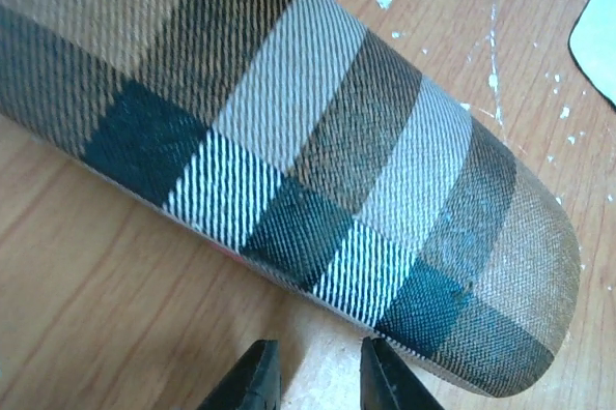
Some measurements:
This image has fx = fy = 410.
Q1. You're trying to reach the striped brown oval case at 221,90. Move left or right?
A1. Left

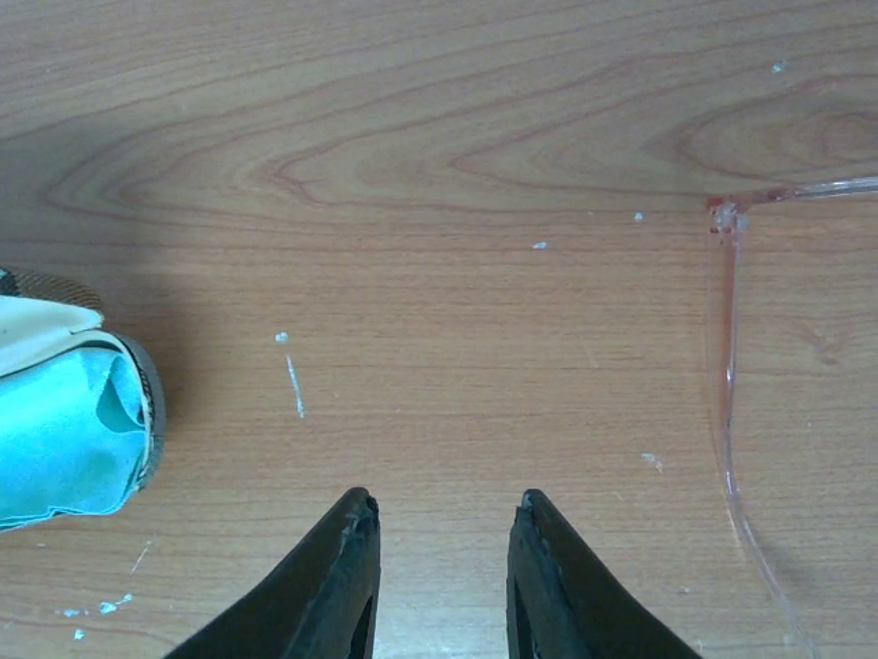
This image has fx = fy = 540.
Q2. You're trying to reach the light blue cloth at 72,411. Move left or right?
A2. Left

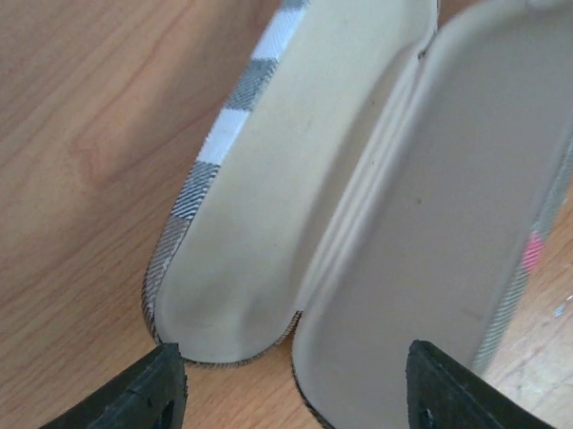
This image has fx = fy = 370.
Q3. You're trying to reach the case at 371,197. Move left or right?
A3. Right

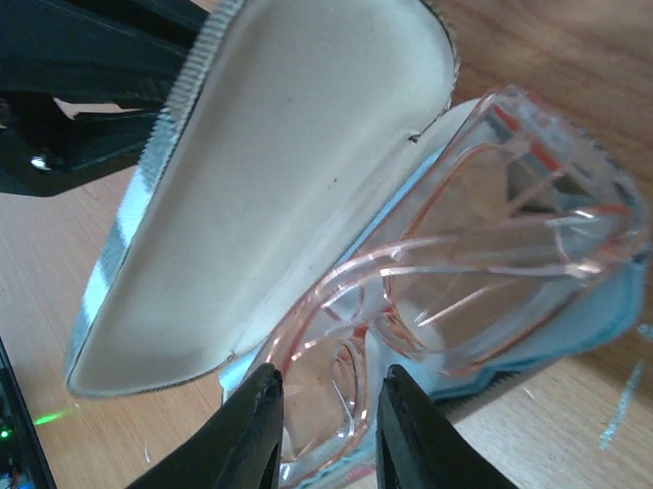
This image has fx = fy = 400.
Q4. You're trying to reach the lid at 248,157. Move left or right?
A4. Left

